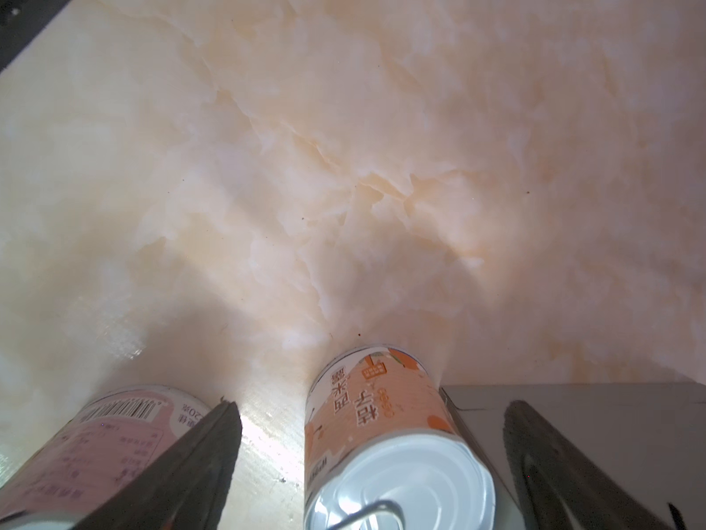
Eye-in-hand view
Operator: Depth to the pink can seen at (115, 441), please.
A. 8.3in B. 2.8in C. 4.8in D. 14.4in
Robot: C. 4.8in
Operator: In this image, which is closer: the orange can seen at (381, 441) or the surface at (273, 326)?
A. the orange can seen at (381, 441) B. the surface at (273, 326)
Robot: A. the orange can seen at (381, 441)
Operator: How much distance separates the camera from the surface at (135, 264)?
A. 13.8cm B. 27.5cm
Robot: A. 13.8cm
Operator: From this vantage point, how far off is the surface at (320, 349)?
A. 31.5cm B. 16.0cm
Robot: B. 16.0cm
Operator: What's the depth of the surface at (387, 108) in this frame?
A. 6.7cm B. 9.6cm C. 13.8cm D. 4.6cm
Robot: C. 13.8cm
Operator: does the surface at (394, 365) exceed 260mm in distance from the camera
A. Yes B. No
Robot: B. No
